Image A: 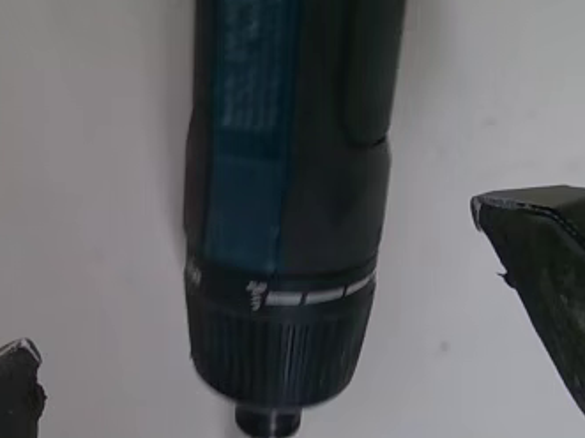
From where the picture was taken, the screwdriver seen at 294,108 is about 4.7 in away.
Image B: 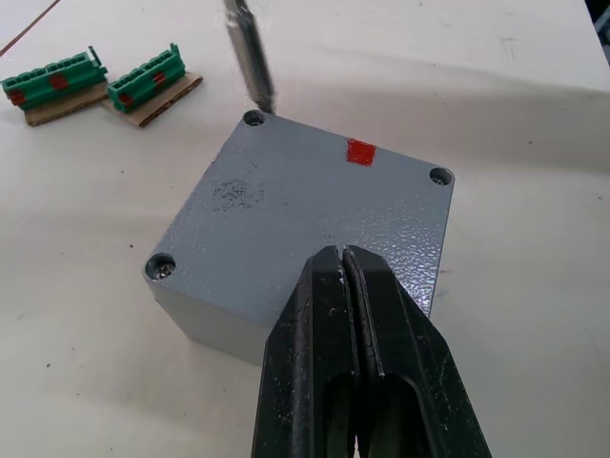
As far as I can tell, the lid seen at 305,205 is 4.5 in from the camera.
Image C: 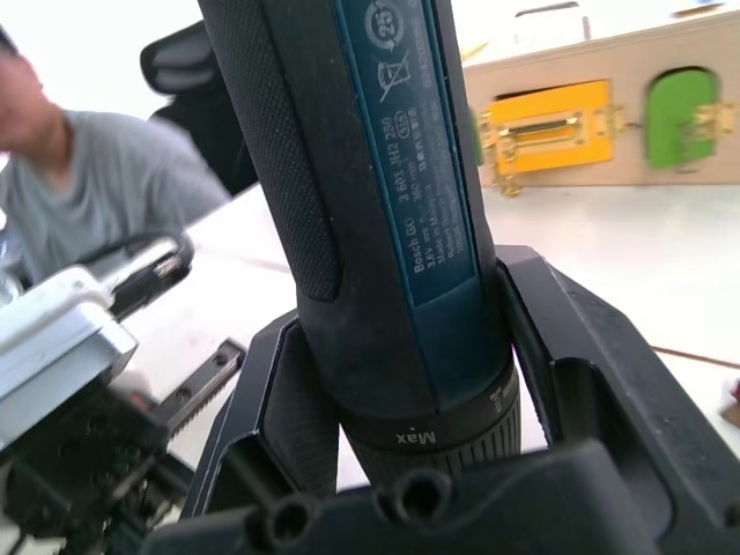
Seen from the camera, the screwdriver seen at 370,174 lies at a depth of 2.3 in.
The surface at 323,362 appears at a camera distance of 3.0 in.
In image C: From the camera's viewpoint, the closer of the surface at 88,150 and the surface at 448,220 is the surface at 448,220.
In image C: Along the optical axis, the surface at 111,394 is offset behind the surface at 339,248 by 2.9 in.
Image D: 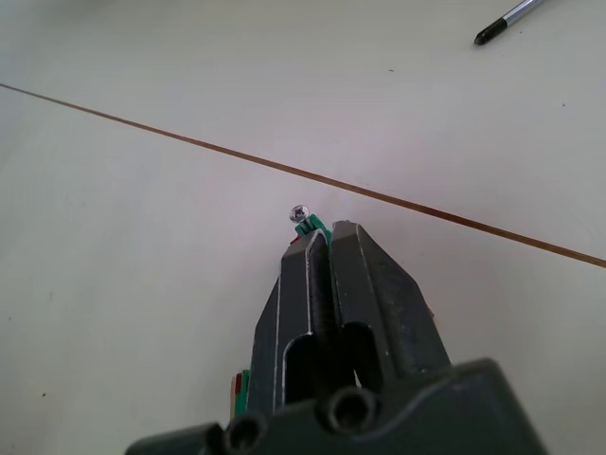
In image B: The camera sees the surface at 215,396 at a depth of 5.4 in.
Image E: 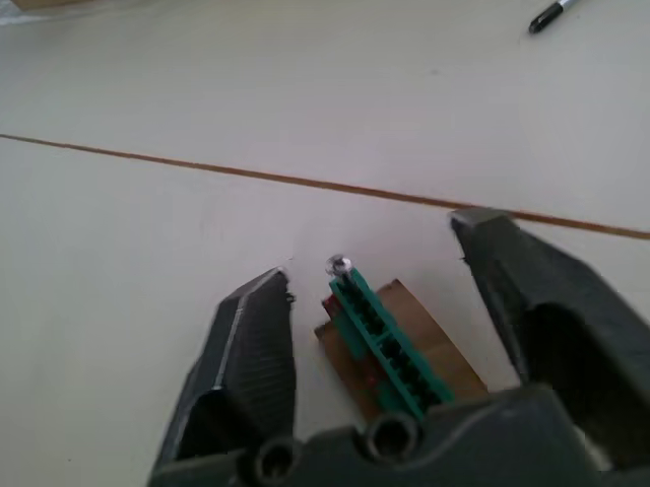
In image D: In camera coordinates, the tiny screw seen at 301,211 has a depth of 4.8 in.
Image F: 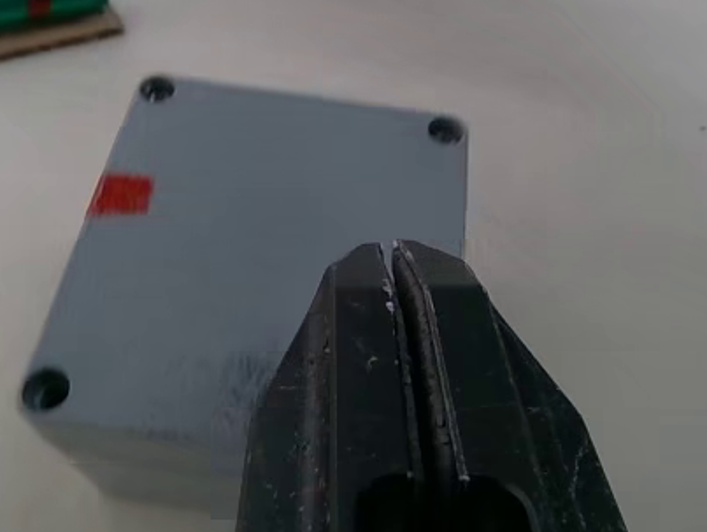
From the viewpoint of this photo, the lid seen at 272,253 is 5.0 in away.
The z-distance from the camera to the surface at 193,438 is 4.3 in.
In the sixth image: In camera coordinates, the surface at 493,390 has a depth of 2.6 in.
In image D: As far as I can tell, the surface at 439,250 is 4.7 in from the camera.
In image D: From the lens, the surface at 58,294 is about 6.8 in away.
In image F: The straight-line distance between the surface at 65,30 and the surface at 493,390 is 8.2 in.
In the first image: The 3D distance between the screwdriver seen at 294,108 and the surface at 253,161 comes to 0.5 in.
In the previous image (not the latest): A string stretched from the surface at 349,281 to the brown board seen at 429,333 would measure 0.9 in.
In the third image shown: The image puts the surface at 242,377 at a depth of 2.9 in.
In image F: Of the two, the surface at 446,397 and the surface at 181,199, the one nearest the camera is the surface at 446,397.
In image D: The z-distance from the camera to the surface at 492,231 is 4.8 in.
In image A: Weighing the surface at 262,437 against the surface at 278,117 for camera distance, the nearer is the surface at 278,117.
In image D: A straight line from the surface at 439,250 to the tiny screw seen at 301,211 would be 1.8 in long.
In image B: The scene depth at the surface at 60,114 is 7.9 in.
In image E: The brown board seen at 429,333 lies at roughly 3.9 in from the camera.
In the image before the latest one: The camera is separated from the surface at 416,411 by 3.5 in.
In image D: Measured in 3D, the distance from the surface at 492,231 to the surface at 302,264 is 3.0 in.
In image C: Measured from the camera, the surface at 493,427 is 3.1 in away.
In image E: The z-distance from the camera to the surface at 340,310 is 4.2 in.
